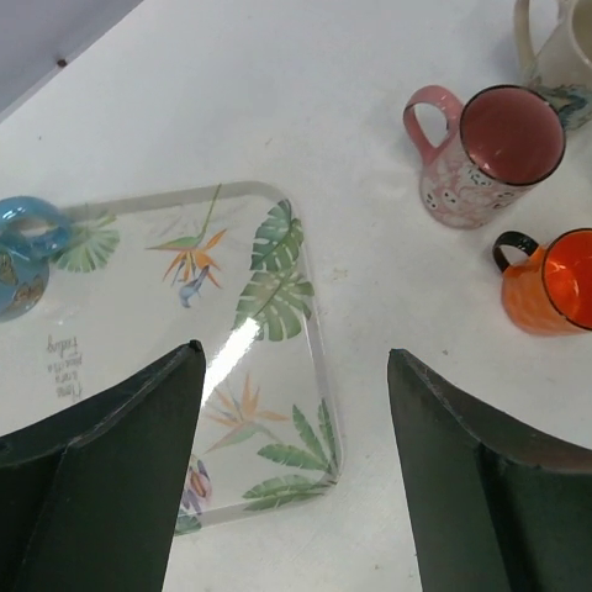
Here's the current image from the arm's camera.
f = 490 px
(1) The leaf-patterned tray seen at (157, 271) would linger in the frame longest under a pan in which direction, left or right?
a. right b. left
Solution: b
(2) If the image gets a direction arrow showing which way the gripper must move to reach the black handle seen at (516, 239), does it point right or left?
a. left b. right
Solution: b
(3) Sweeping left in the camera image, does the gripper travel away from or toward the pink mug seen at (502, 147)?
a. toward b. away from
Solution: b
